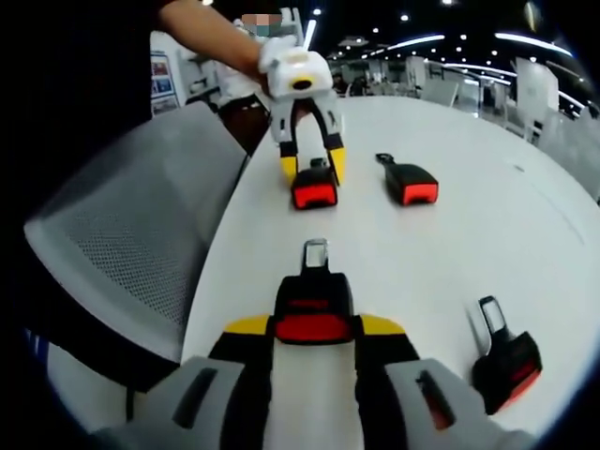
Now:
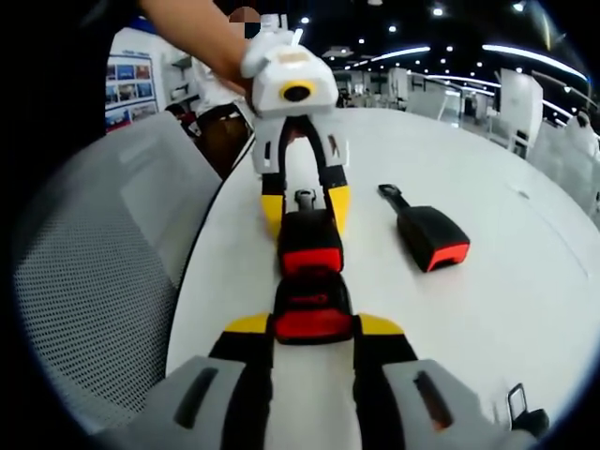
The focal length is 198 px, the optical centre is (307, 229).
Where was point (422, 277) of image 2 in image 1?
[400, 211]
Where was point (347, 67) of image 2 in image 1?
[364, 56]
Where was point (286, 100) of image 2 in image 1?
[294, 89]
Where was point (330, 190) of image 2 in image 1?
[331, 151]
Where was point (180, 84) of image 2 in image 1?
[198, 78]
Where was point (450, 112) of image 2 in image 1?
[469, 102]
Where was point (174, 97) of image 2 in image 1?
[194, 91]
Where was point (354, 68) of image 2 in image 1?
[371, 57]
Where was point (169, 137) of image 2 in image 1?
[203, 120]
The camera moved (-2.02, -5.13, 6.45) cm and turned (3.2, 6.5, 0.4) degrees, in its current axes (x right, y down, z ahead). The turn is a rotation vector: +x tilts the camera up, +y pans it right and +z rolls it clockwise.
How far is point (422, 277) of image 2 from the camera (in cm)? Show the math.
In image 1: (400, 211)
Lens distortion: too large to triangulate
Depth by eye ≈ 14.6 cm
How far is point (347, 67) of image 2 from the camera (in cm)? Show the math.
In image 1: (364, 56)
Lens distortion: too large to triangulate
Depth by eye ≈ 456.9 cm
